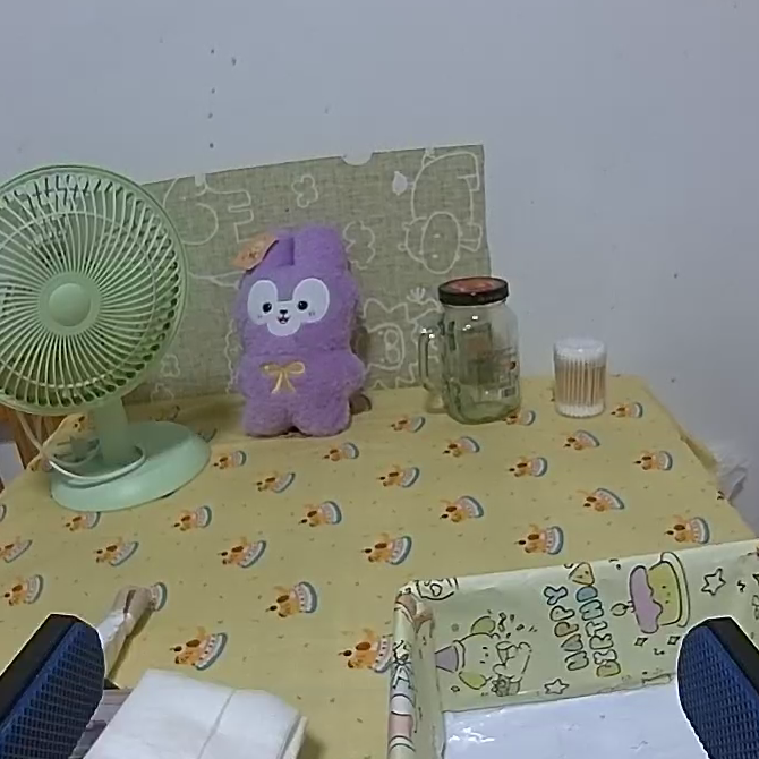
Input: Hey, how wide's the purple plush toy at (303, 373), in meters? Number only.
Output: 0.122
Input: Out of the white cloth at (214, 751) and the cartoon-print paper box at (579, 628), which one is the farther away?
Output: cartoon-print paper box
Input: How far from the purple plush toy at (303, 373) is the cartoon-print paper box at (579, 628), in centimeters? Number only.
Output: 45.1
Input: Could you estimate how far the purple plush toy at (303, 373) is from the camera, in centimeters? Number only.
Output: 71.3
